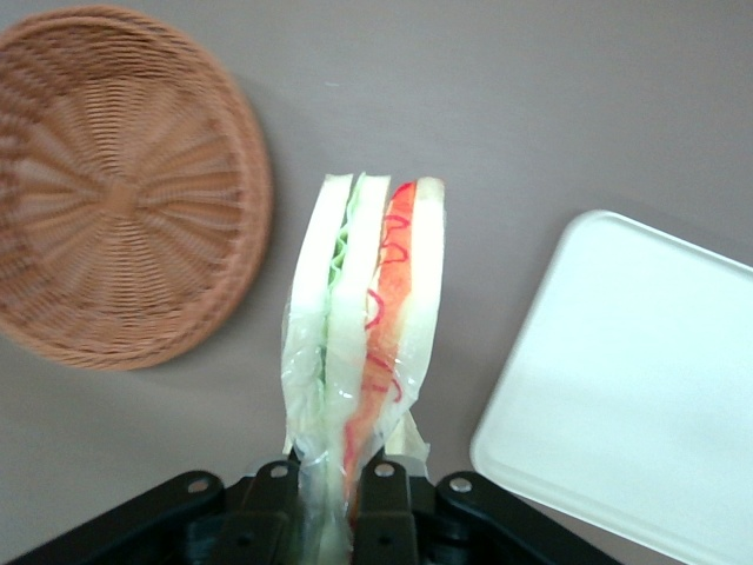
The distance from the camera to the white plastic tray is 41 cm.
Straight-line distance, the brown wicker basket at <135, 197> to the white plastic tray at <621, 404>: 47 cm.
